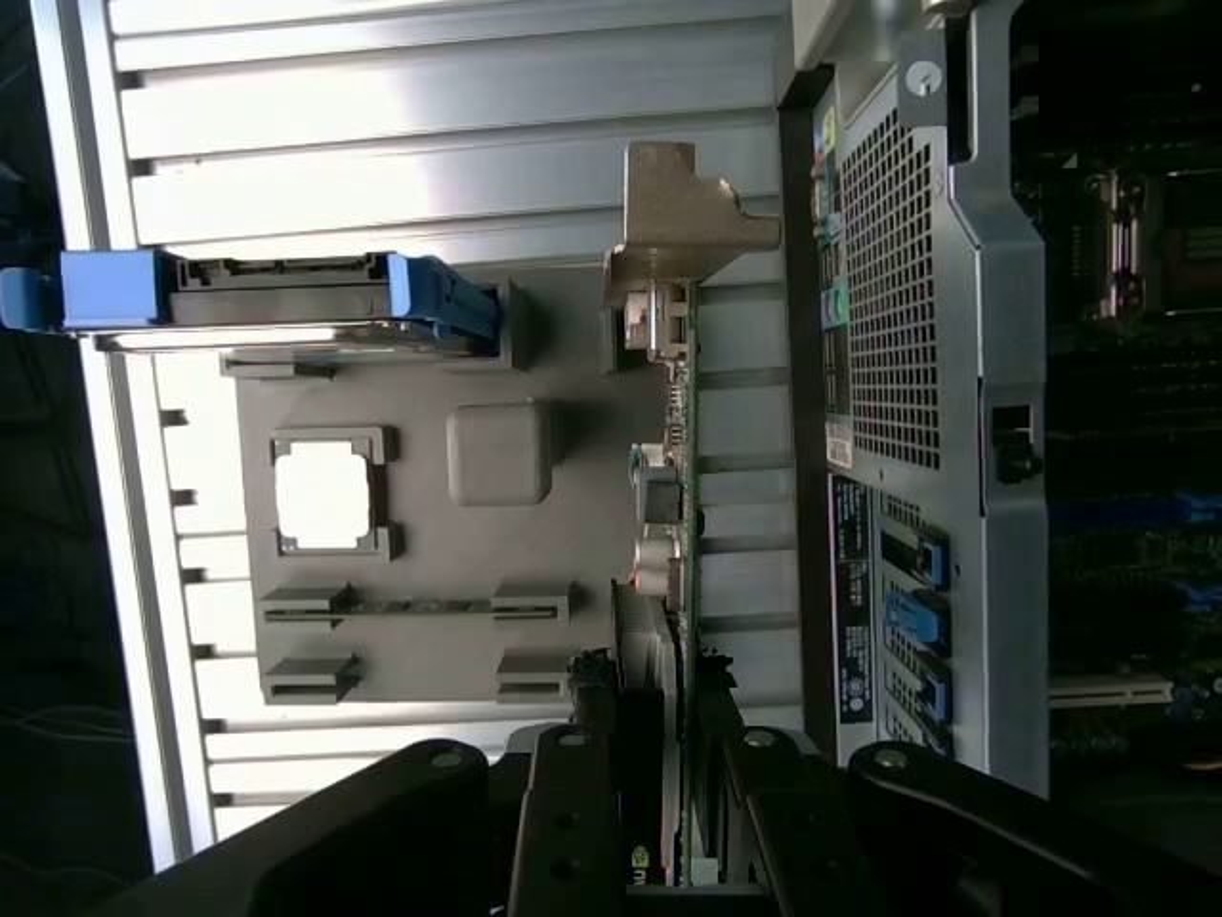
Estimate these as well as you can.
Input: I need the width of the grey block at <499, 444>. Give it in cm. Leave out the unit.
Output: 3.0
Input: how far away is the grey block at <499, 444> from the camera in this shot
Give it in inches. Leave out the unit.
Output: 8.6
